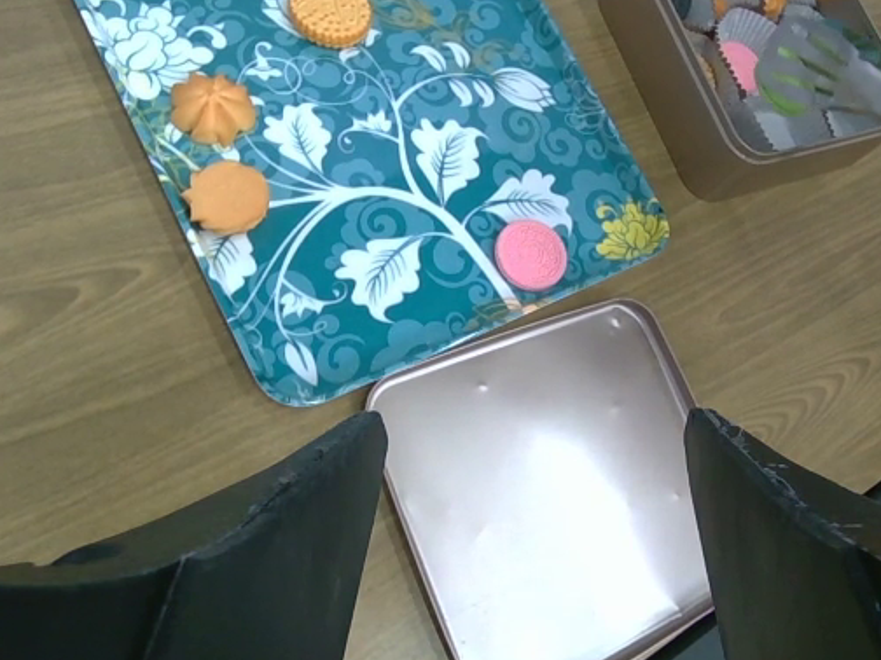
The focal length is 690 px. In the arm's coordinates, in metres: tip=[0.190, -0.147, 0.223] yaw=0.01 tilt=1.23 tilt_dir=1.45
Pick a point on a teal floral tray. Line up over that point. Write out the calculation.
Teal floral tray: at (448, 130)
Spot straight below the gripper: (397, 512)
Offset right in the image ~ 0.016 m
Offset up in the image ~ 0.225 m
Image right, in the arm's axes = (cos(yaw), sin(yaw)) = (cos(0.01), sin(0.01)) = (1.000, 0.010)
Image up, in the arm's axes = (-sin(yaw), cos(yaw)) = (-0.010, 1.000)
Move = offset right * image right + offset up * image up = 0.016 * (1.000, 0.010) + 0.225 * (-0.010, 1.000) = (0.014, 0.225) m
Target = tip + move = (0.190, -0.147) + (0.014, 0.225) = (0.204, 0.078) m
Distance to move = sqrt(0.014**2 + 0.225**2) = 0.225 m
Lined up before the move (within 0.02 m)? 0.225 >= 0.02, so no
